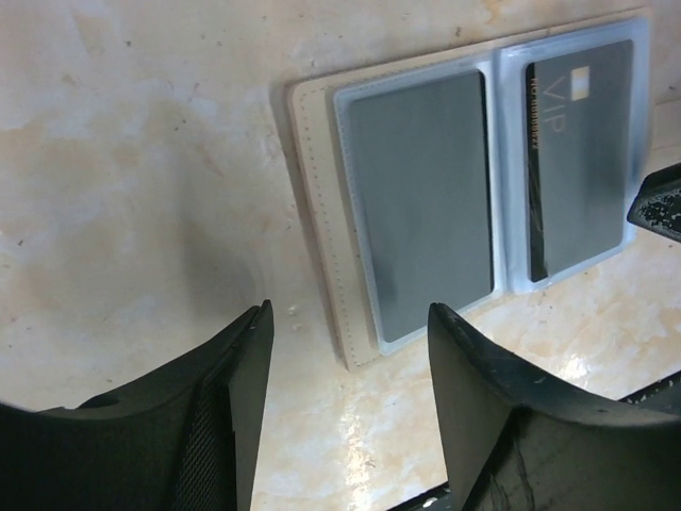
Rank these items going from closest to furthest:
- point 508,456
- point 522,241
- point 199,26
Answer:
1. point 508,456
2. point 199,26
3. point 522,241

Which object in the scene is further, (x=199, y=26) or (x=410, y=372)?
(x=410, y=372)

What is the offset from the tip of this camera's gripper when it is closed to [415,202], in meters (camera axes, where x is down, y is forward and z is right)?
(-0.037, 0.008, 0.023)

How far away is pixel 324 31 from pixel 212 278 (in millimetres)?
82

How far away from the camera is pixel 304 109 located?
5.45 inches

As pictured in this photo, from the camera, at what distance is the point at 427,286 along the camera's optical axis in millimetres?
171

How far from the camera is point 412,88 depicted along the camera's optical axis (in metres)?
0.144

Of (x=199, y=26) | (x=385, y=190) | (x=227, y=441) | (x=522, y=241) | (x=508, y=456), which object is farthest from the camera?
(x=522, y=241)

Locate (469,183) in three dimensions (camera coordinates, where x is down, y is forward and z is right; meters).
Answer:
(-0.026, 0.163, 0.046)

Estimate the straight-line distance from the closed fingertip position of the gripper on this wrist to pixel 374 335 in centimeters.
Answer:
3.0

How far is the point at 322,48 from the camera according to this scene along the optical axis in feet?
0.449

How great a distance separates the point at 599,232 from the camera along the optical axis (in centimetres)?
19.7

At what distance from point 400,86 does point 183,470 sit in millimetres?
120

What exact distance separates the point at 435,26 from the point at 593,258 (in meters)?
0.123

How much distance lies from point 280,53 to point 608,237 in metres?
0.161

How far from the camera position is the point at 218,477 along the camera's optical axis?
0.089m

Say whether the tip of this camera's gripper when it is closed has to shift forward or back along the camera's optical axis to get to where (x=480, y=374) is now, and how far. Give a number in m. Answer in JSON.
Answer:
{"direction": "back", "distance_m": 0.061}

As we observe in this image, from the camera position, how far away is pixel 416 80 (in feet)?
0.474

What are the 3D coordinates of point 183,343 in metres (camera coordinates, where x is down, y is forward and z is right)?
(0.028, 0.147, -0.050)

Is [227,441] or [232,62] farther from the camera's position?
[232,62]

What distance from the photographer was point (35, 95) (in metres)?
0.113

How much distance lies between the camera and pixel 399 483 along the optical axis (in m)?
0.209

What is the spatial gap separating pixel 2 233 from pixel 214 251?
5.4 cm

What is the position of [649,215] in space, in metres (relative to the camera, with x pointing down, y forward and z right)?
(-0.015, 0.175, 0.120)

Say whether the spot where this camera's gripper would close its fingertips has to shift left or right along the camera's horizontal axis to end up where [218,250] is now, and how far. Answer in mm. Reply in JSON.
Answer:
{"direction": "left", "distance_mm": 40}
